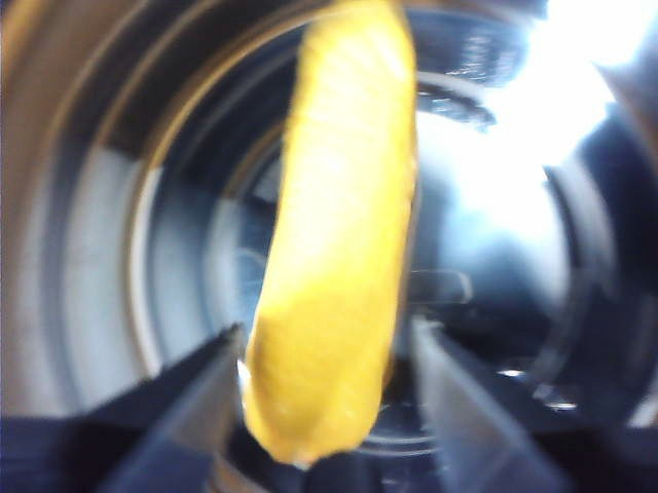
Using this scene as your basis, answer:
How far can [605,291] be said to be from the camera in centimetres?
15.6

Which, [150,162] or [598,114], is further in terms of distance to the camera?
[150,162]

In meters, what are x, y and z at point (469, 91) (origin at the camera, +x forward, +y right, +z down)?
(0.160, 0.045, -0.053)

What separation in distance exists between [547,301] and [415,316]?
47 mm

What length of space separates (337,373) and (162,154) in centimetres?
9.5

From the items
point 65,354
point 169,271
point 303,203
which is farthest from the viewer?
point 169,271

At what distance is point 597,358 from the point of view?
0.156 metres

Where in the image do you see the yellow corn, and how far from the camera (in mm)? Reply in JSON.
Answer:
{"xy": [334, 236], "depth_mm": 124}

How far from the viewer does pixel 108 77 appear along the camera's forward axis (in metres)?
0.141

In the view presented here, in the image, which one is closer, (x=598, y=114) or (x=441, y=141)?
(x=598, y=114)

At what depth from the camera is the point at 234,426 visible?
180 millimetres

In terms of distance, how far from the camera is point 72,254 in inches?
5.84

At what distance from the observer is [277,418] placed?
11.9cm

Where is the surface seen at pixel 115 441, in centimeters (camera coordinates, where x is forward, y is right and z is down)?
(6.6, -3.2, 2.8)

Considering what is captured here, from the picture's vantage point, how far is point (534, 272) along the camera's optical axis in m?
0.169

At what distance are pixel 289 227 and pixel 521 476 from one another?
77 millimetres

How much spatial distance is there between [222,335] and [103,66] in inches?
3.52

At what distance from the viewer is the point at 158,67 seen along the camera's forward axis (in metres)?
0.146
